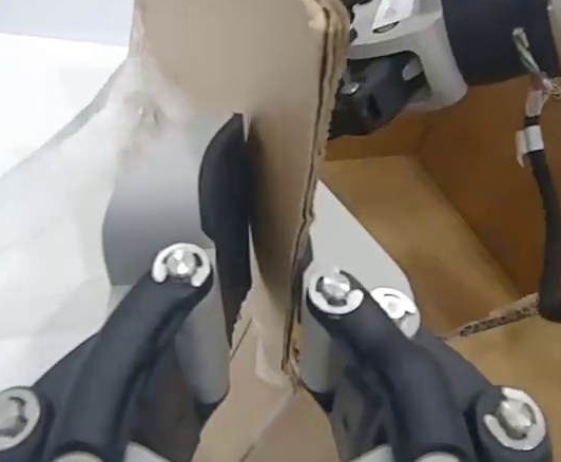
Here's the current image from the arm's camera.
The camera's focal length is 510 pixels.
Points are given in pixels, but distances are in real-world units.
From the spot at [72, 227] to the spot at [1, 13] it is 151.0 cm.
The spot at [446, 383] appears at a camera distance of 7.8 cm.
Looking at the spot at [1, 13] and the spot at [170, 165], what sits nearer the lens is the spot at [170, 165].
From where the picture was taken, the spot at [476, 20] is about 19.1 cm away.
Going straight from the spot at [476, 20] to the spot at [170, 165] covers 15.1 cm.
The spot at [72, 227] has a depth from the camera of 35.3 cm.
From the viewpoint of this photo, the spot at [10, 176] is 36.3 cm away.
